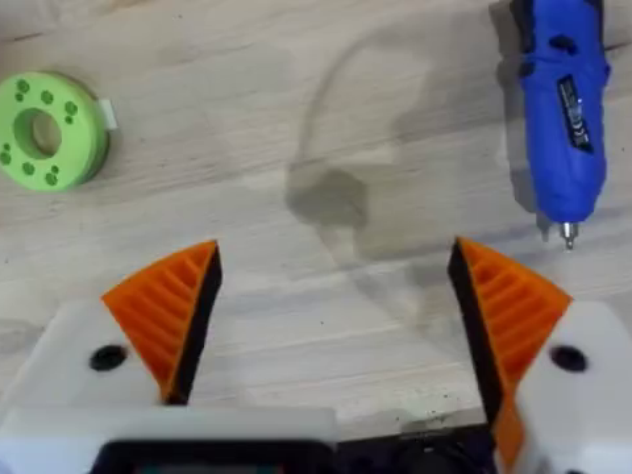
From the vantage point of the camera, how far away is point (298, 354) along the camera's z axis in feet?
1.342

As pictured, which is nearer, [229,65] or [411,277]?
[229,65]

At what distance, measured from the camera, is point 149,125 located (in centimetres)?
37.2

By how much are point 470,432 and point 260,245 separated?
0.233 metres

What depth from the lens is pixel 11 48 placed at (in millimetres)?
368

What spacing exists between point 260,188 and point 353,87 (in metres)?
0.104

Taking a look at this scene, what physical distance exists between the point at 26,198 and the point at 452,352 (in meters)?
0.370

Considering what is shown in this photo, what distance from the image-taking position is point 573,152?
0.990 feet

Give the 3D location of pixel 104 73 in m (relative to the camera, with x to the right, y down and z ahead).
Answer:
(-0.160, -0.124, 0.365)

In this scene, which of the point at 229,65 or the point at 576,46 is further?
the point at 229,65

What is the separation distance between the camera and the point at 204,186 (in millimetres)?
379

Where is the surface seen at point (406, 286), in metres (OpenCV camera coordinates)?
(0.072, 0.039, 0.383)

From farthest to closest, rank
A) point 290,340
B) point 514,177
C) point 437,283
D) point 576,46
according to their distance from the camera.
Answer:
point 290,340 > point 437,283 > point 514,177 > point 576,46

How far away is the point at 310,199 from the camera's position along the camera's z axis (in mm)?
373

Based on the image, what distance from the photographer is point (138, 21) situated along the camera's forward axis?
35.3 cm

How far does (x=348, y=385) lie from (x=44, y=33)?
366 millimetres

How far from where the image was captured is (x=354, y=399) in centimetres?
41.4

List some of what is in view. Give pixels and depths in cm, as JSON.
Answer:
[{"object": "screwdriver", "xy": [560, 111], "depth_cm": 29.9}, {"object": "green disc", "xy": [45, 131], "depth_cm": 37.8}]
